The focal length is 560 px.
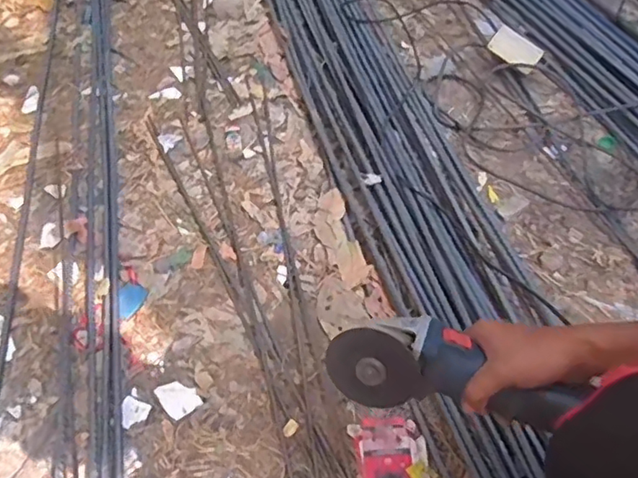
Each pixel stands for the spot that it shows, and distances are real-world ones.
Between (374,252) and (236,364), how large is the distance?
273 mm

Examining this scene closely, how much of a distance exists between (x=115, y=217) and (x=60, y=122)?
295 millimetres

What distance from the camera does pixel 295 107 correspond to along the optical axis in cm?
112.0

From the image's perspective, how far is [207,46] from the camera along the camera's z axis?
125.8 cm

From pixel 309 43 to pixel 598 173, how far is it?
2.086 feet

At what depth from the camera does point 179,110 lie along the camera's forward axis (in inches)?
43.97

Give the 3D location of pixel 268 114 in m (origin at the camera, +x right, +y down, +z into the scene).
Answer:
(-0.101, -0.248, 1.111)

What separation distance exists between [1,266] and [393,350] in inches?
26.88

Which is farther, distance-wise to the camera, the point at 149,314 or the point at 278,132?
the point at 278,132

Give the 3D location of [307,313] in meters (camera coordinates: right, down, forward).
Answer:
(-0.017, 0.112, 0.826)

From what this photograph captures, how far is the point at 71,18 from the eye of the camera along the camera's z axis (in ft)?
4.328

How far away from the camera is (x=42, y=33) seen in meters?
1.286

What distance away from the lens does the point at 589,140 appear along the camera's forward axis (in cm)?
101.4

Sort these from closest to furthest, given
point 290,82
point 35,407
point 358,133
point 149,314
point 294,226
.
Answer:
1. point 35,407
2. point 149,314
3. point 294,226
4. point 358,133
5. point 290,82

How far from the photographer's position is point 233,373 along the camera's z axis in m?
0.771

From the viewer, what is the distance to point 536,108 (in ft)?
3.509

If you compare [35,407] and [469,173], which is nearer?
[35,407]

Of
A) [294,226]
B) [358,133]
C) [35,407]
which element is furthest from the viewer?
[358,133]

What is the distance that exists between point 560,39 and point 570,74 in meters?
0.099

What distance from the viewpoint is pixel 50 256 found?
0.904 meters

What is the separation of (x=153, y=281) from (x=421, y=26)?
0.837 m

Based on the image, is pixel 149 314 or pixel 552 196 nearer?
pixel 149 314

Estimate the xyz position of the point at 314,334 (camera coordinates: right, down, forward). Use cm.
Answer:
(-0.6, 13.9, 80.3)
